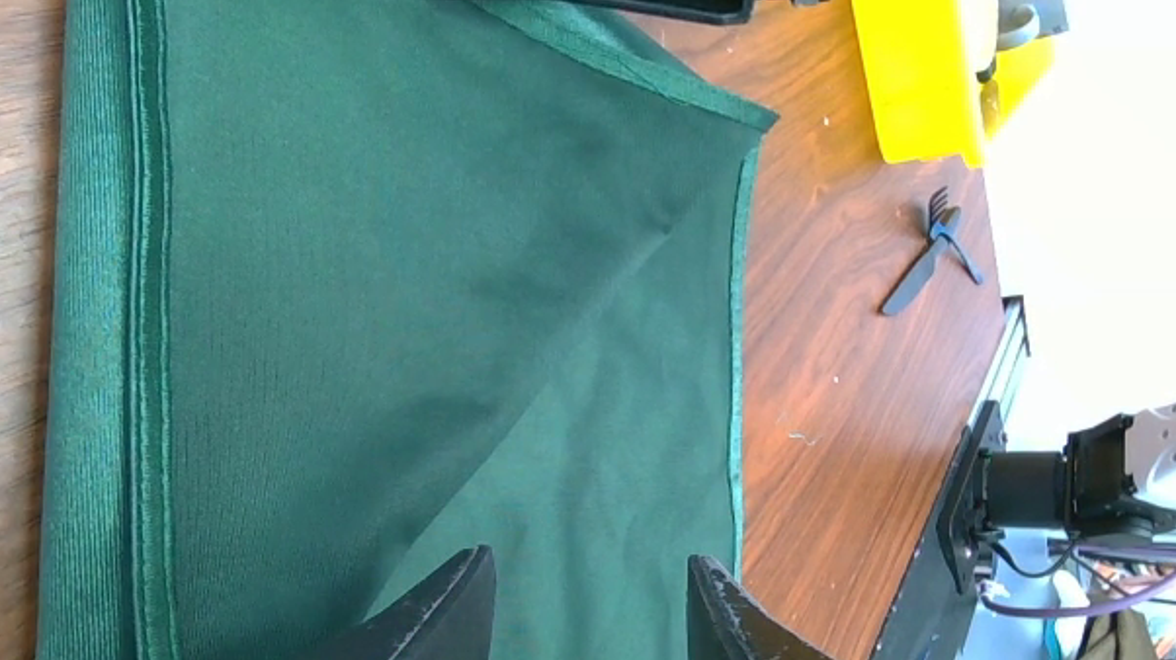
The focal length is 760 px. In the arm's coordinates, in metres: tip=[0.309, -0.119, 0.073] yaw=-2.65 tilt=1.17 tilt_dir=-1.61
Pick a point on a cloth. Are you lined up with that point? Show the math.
Cloth: pixel (403, 247)
Spot straight below the gripper: (398, 554)
Gap right in the image ≈ 0.000 m
Gap up in the image ≈ 0.078 m
Image right, in the arm's axes = (cos(yaw), sin(yaw)) = (cos(-2.65), sin(-2.65)) = (-0.882, -0.472)
Image up, in the arm's axes = (-sin(yaw), cos(yaw)) = (0.472, -0.882)
Move = gap right × image right + gap up × image up = 0.000 × (-0.882, -0.472) + 0.078 × (0.472, -0.882) = (0.037, -0.069) m
Goal = tip + move = (0.309, -0.119) + (0.037, -0.069) = (0.346, -0.188) m
Length of the move = √(0.037² + (-0.069)²) = 0.078 m
Lined up (within 0.02 m)? 0.078 ≥ 0.02, so no
